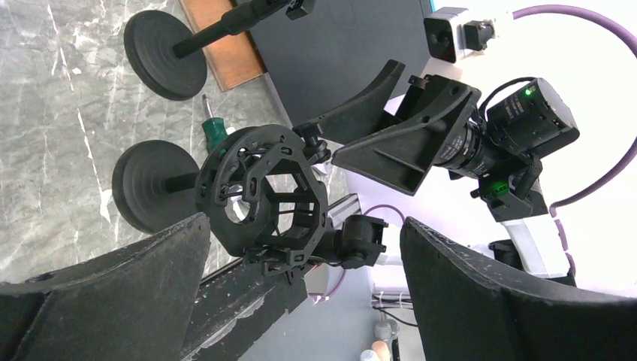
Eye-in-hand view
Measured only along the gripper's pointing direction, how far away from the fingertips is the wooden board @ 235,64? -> 383 millimetres
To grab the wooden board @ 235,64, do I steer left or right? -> left
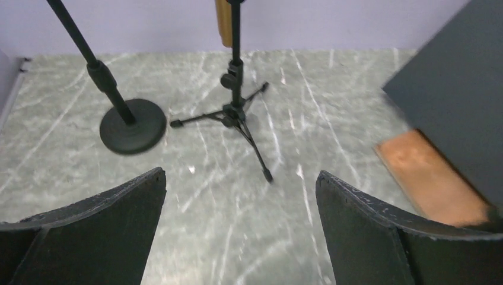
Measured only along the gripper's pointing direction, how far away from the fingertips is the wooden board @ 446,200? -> 108 millimetres
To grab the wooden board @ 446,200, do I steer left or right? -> right
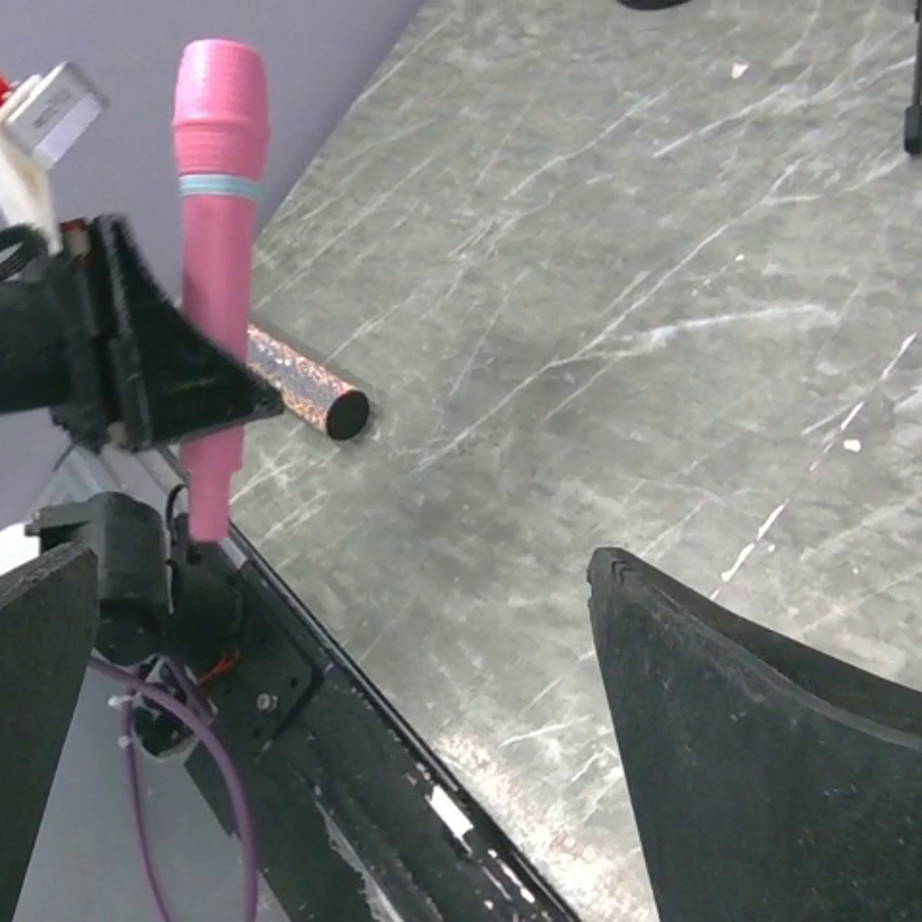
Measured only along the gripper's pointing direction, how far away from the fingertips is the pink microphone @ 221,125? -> 263 millimetres
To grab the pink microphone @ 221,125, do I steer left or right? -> left
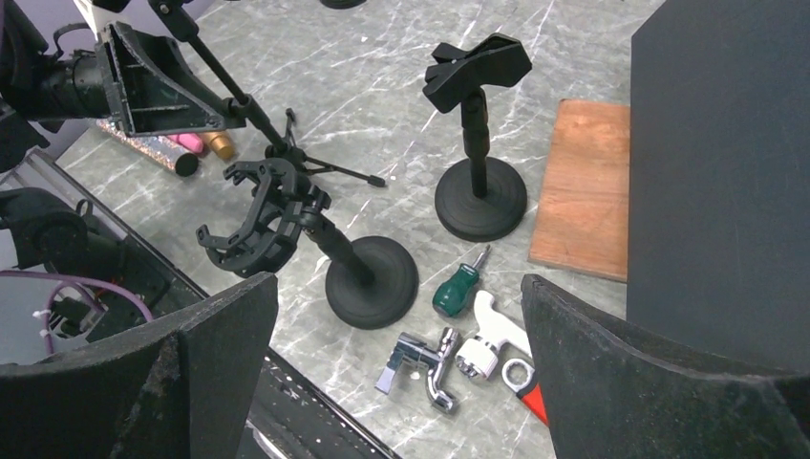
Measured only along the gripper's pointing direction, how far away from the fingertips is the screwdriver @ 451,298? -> 142 millimetres
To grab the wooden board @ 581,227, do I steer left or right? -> right
